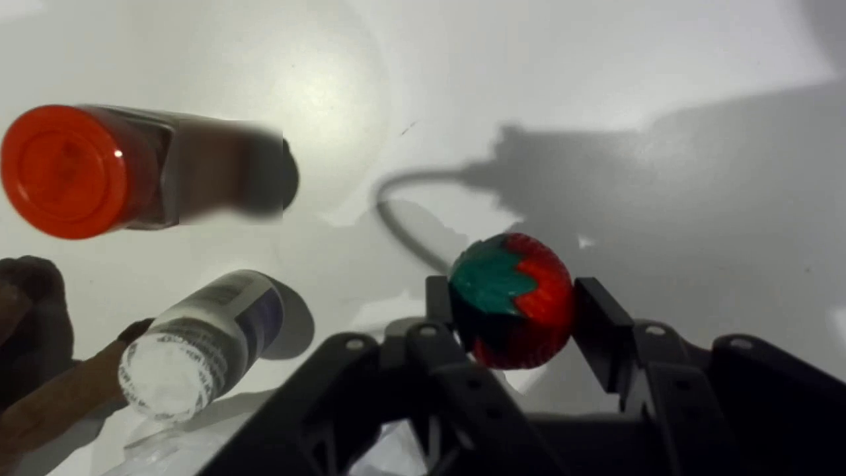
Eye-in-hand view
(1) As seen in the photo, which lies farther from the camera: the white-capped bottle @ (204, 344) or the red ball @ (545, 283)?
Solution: The white-capped bottle
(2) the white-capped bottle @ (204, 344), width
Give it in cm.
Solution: Roughly 4.5 cm
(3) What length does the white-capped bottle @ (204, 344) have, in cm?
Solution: Roughly 8.7 cm
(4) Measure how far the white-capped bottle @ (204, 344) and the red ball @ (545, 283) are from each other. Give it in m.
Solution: Roughly 0.140 m
